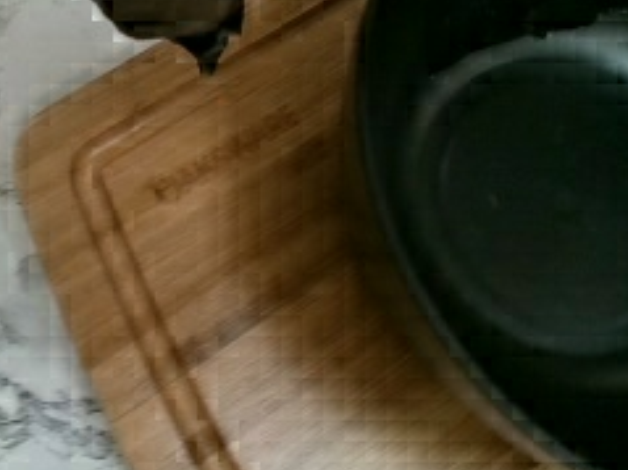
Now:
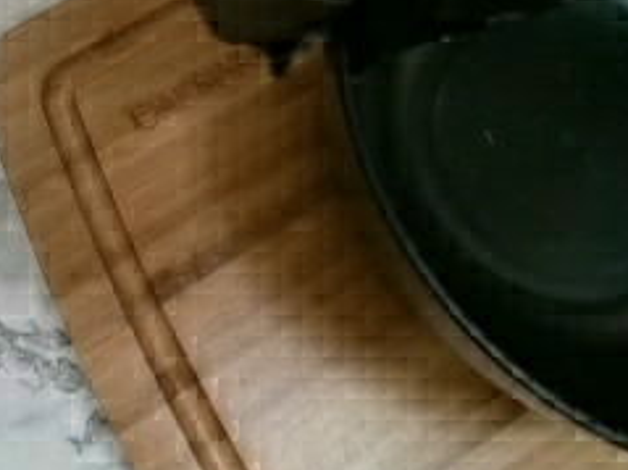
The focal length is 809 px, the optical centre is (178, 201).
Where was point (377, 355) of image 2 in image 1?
[395, 415]
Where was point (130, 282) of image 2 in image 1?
[157, 350]
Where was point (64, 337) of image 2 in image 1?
[92, 405]
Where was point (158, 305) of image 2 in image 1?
[186, 372]
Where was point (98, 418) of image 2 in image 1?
out of view
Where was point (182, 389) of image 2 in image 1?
[210, 454]
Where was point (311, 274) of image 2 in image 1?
[329, 338]
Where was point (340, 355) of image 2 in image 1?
[359, 418]
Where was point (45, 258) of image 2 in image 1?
[76, 330]
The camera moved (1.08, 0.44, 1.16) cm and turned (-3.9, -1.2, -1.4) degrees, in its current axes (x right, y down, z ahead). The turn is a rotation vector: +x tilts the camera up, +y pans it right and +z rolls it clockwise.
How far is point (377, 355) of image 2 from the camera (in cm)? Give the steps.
In image 1: (395, 415)
Lens distortion: small
Corrected for the turn = (395, 415) rotated by (3.9, 1.2, 1.4) degrees = (405, 363)
Disparity in x = 405 - 377 = 28 px
Pixels from centre = 405 - 178 = 227 px
Depth = (focal length * move right - pixels from centre * move ahead) / disparity = (809 * 1.08 - 227 * 1.16) / 28 = (873.72 - 263.32) / 28 = 610.4 / 28 = 21.8 cm
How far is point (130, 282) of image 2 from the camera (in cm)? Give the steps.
In image 1: (157, 350)
Lens distortion: small
Corrected for the turn = (157, 350) rotated by (3.9, 1.2, 1.4) degrees = (171, 293)
Disparity in x = 171 - 130 = 41 px
Pixels from centre = 171 - 178 = -7 px
Depth = (focal length * move right - pixels from centre * move ahead) / disparity = (809 * 1.08 - (-7) * 1.16) / 41 = (873.72 - (-8.12)) / 41 = 881.84 / 41 = 21.5 cm
